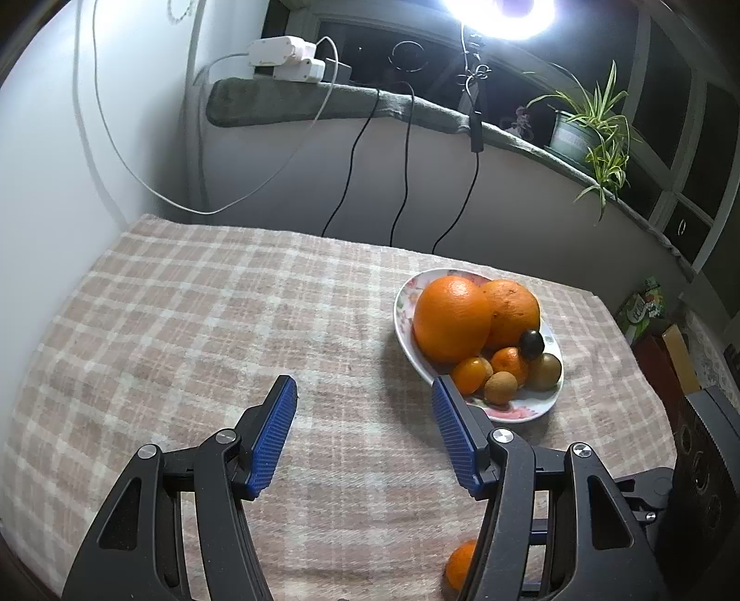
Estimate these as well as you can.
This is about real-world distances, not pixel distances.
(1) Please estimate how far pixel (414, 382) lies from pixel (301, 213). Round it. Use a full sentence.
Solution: Pixel (301, 213) lies at a distance from pixel (414, 382) of about 37 centimetres.
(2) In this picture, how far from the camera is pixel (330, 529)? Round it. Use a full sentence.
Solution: Pixel (330, 529) is at a depth of 13 centimetres.
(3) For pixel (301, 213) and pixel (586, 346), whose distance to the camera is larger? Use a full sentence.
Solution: For pixel (301, 213) versus pixel (586, 346), the deeper object is pixel (301, 213).
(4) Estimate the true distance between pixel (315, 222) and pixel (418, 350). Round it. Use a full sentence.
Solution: Taking depth into account, pixel (315, 222) and pixel (418, 350) are 35 centimetres apart.
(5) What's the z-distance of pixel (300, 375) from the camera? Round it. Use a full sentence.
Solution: Pixel (300, 375) lies at roughly 21 centimetres from the camera.
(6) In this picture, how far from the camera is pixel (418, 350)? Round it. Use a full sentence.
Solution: Seen from the camera, pixel (418, 350) lies at a depth of 22 centimetres.
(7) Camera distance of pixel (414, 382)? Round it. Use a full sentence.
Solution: Along the camera's viewing axis, pixel (414, 382) is 22 centimetres out.
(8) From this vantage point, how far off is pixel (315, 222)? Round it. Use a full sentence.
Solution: In this image, the depth of pixel (315, 222) is roughly 49 centimetres.
